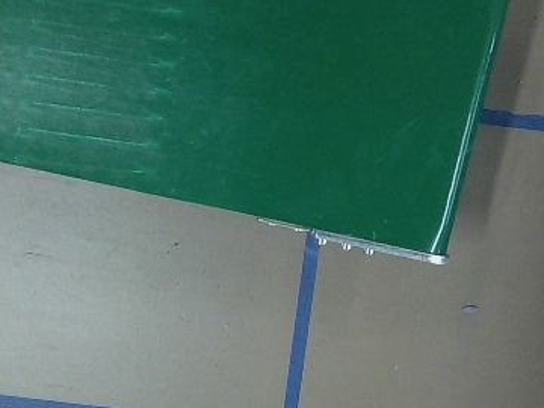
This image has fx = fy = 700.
Operator: Estimate how far from the lens the spot at pixel (x=151, y=238) is.
[a] 78.2 centimetres
[b] 49.0 centimetres
Robot: [b]
Operator: Estimate how far from the lens the spot at pixel (x=257, y=272) is.
[a] 48.9 centimetres
[b] 27.1 centimetres
Robot: [a]
Operator: Estimate how far from the lens the spot at pixel (x=491, y=342) is.
[a] 29.6 centimetres
[b] 132.1 centimetres
[c] 48.8 centimetres
[d] 80.3 centimetres
Robot: [c]
Operator: Estimate how far from the lens the spot at pixel (x=76, y=70) is.
[a] 75.9 centimetres
[b] 40.6 centimetres
[c] 142.1 centimetres
[d] 21.7 centimetres
Robot: [b]
Operator: Estimate how far from the lens the spot at pixel (x=98, y=216) is.
[a] 84.4 centimetres
[b] 28.4 centimetres
[c] 49.0 centimetres
Robot: [c]
Operator: Estimate how far from the lens the spot at pixel (x=537, y=346) is.
[a] 48.7 centimetres
[b] 23.2 centimetres
Robot: [a]
Operator: Depth of the spot at pixel (x=94, y=395) from the viewer?
[a] 78.8 centimetres
[b] 50.8 centimetres
Robot: [b]
Operator: Distance, the spot at pixel (x=76, y=70) to the spot at pixel (x=98, y=216)?
[a] 40.5 centimetres
[b] 22.0 centimetres
[c] 6.4 centimetres
[d] 11.9 centimetres
Robot: [d]
